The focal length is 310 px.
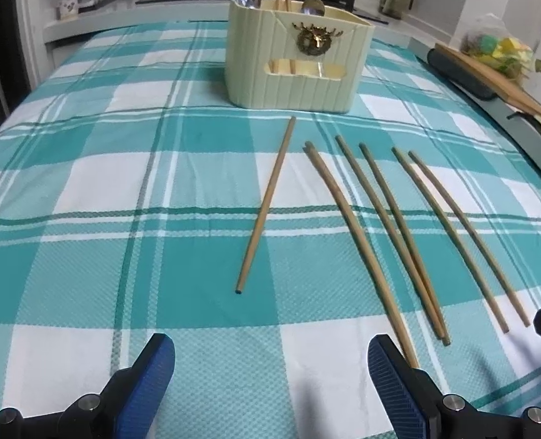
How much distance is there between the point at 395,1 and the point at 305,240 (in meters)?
1.357

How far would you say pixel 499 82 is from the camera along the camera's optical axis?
52.9 centimetres

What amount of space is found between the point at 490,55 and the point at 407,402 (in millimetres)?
1094

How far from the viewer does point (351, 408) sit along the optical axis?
14.5 centimetres

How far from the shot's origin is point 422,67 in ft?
2.281

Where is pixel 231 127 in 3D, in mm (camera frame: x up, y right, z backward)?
(99, -41, -325)

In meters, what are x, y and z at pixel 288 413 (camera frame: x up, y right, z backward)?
(-0.100, 0.010, -0.140)

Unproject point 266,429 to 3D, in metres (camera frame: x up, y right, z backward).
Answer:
(-0.105, -0.002, -0.133)

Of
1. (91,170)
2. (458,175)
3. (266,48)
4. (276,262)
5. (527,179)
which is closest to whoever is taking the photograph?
(276,262)

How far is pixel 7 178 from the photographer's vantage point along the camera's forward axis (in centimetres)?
23.9

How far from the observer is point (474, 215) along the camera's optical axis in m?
0.287

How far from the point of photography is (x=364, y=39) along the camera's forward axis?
1.016 ft

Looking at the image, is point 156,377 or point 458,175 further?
point 458,175

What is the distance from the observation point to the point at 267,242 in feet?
0.729

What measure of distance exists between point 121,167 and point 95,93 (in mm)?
201

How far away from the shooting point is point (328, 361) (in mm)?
165

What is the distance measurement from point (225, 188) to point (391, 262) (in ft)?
0.473

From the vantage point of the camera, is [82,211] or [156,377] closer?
[156,377]

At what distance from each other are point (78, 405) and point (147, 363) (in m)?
0.030

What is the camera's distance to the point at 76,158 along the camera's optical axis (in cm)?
26.6

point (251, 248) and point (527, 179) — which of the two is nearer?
point (251, 248)

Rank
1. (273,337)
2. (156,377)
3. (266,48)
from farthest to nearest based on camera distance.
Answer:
(266,48), (273,337), (156,377)

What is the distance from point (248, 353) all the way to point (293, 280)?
5.9 centimetres
